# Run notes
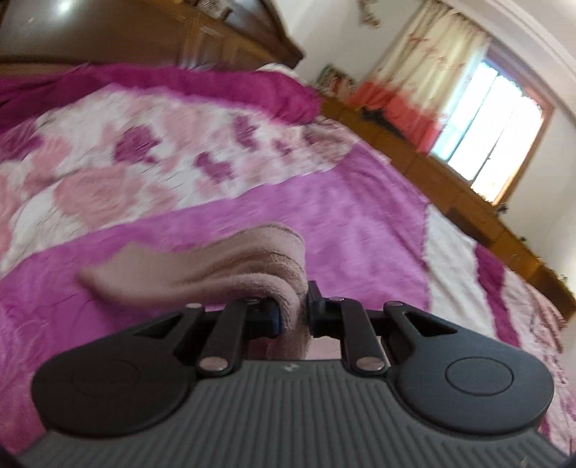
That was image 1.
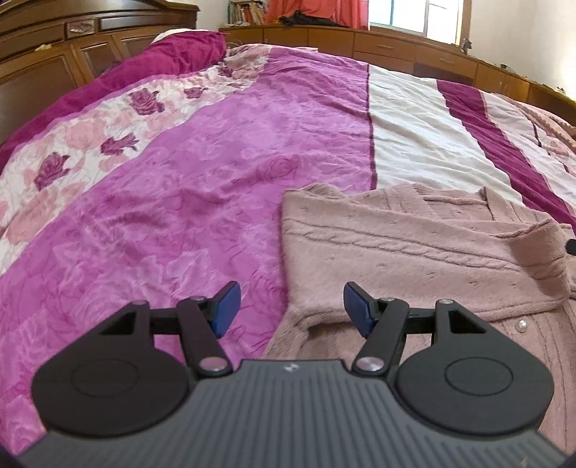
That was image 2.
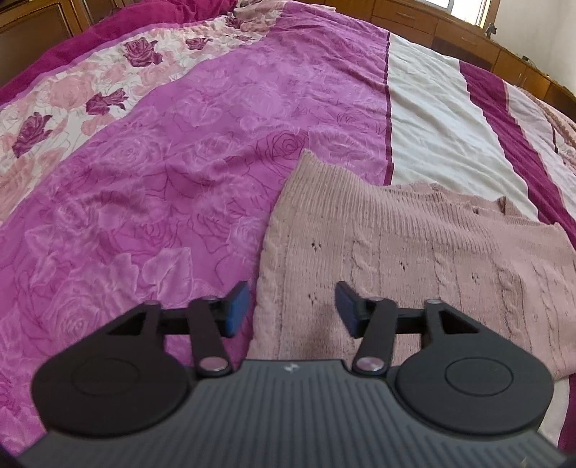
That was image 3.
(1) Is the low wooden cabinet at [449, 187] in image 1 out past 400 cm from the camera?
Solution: no
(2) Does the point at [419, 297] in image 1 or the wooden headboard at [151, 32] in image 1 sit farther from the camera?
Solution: I think the wooden headboard at [151, 32] in image 1.
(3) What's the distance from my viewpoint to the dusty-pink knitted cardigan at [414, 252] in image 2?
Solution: It's 24.0 cm away.
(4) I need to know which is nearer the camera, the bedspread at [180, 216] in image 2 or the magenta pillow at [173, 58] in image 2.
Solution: That's the bedspread.
